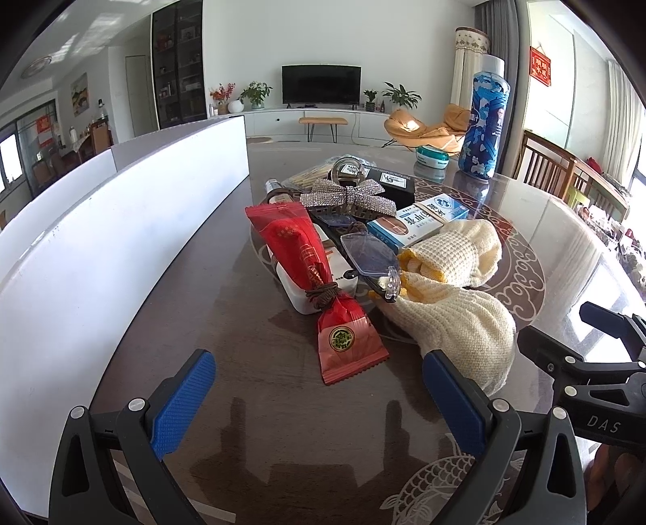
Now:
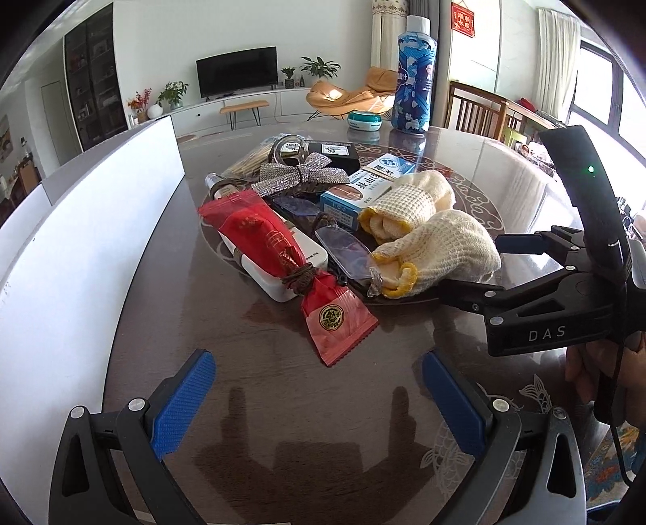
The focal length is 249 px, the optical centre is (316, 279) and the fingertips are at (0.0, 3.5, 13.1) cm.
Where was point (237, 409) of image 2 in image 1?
[238, 415]
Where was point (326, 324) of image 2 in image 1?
[334, 343]
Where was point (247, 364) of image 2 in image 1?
[258, 368]
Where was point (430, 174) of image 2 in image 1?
[481, 224]
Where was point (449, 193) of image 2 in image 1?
[496, 248]
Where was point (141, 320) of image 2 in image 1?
[171, 298]
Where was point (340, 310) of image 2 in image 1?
[351, 334]
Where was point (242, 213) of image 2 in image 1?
[283, 222]
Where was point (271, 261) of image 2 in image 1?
[300, 273]
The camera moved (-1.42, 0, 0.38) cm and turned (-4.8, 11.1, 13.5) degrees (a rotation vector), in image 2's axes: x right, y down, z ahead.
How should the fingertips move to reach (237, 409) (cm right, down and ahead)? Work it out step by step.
In image 1: (238, 415)
Lens distortion: too large to triangulate
Estimated depth ≈ 11.6 cm
Right of the camera ≈ -4.2 cm
Down from the camera ≈ 6.9 cm
Offset = (right, down, depth) - fingertips = (-4.2, 6.9, 11.6) - (0.0, 3.5, 13.1) = (-4.2, 3.4, -1.5) cm
Would closing now pinch that exact spot? no
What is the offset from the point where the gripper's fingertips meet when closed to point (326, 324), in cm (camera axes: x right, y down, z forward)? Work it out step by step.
In image 1: (334, 343)
Lens distortion: small
With the camera's turn undone = (334, 343) rotated by (4.8, -11.1, -13.5) degrees = (298, 321)
Disparity in x = 298 - 326 = -28 px
Pixels from centre = 298 - 316 = -18 px
Depth = (focal length * move right - pixels from centre * move ahead) / disparity = (249 * (-1.42) - (-18) * 0.38) / (-28) = (-353.58 - (-6.84)) / (-28) = -346.74 / (-28) = 12.4 cm
Right of the camera = (x - centre x) * depth / focal length = (326 - 316) * 12.4 / 249 = 0.5 cm
Down from the camera = (y - centre y) * depth / focal length = (324 - 279) * 12.4 / 249 = 2.2 cm
Offset = (right, down, depth) - fingertips = (0.5, 2.2, 12.4) - (0.0, 3.5, 13.1) = (0.5, -1.3, -0.7) cm
Would closing now pinch that exact spot? maybe
